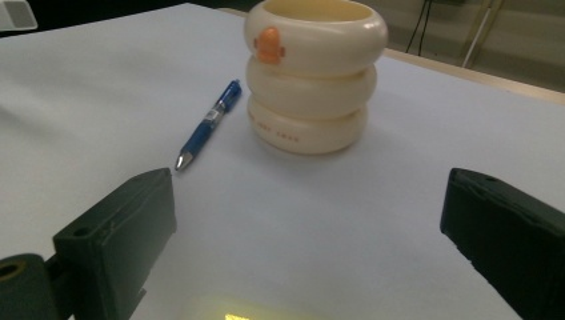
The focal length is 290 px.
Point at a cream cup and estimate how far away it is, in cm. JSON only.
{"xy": [313, 74], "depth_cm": 18.4}
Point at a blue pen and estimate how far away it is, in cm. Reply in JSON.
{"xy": [208, 123], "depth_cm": 24.7}
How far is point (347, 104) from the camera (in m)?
0.203
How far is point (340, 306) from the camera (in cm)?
14.2
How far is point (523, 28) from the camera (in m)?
1.127
